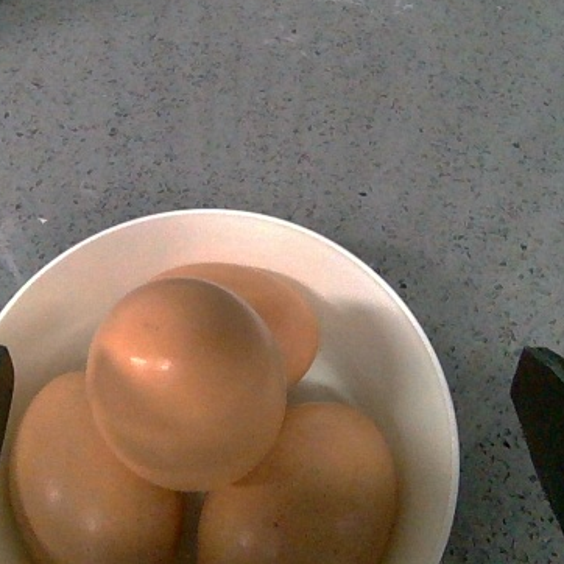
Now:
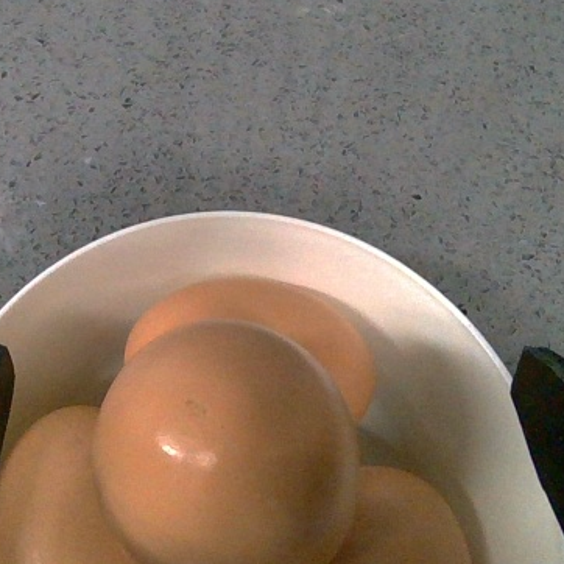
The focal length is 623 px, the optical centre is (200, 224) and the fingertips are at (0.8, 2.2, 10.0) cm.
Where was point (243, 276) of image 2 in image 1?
[212, 263]
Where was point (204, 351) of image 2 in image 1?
[162, 296]
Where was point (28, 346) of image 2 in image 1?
[34, 334]
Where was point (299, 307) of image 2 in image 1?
[255, 281]
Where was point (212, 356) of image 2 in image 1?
[168, 298]
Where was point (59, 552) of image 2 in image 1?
[67, 475]
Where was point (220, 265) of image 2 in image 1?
[193, 256]
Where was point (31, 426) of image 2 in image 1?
[41, 389]
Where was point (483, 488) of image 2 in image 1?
[406, 415]
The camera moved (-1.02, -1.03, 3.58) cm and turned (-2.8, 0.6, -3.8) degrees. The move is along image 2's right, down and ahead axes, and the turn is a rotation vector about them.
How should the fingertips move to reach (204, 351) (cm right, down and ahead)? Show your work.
Match in image 1: (162, 296)
Lens distortion: small
With the camera's turn undone = (162, 296) rotated by (2.8, -0.6, 3.8) degrees = (152, 262)
Shift in y = 262 − 351 = -89 px
Pixels from centre = 262 − 224 = 38 px
Depth = (focal length × move down − pixels from centre × move ahead) / shift = (623 × (-1.03) − 38 × 3.58) / (-89) = (-641.69 − 136.04) / (-89) = -777.73 / (-89) = 8.7 cm
Right of the camera = (x − centre x) × depth / focal length = (204 − 200) × 8.7 / 623 = 0.1 cm
Down from the camera = (y − centre y) × depth / focal length = (351 − 224) × 8.7 / 623 = 1.8 cm
Offset = (right, down, depth) − fingertips = (0.1, 1.8, 8.7) − (0.8, 2.2, 10.0) = (-0.7, -0.4, -1.3) cm
Between the fingers? maybe
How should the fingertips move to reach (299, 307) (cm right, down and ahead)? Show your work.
Match in image 1: (255, 281)
Lens distortion: small
With the camera's turn undone = (255, 281) rotated by (2.8, -0.6, 3.8) degrees = (245, 254)
Shift in x = 245 − 299 = -54 px
Pixels from centre = 245 − 200 = 45 px
Depth = (focal length × move right − pixels from centre × move ahead) / shift = (623 × (-1.02) − 45 × 3.58) / (-54) = (-635.46 − 161.1) / (-54) = -796.56 / (-54) = 14.8 cm
Right of the camera = (x − centre x) × depth / focal length = (299 − 200) × 14.8 / 623 = 2.4 cm
Down from the camera = (y − centre y) × depth / focal length = (307 − 224) × 14.8 / 623 = 2.0 cm
Offset = (right, down, depth) − fingertips = (2.4, 2.0, 14.8) − (0.8, 2.2, 10.0) = (1.6, -0.2, 4.8) cm
Between the fingers? no
